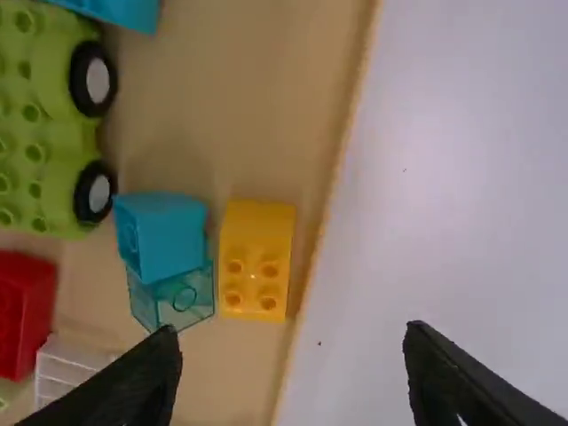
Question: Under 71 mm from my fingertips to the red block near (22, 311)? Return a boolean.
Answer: False

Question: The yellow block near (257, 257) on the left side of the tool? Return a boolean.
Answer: True

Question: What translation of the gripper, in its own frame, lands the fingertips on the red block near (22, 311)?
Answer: 137 mm to the left, 47 mm down, 65 mm forward

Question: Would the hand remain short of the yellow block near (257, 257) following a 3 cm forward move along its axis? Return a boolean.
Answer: True

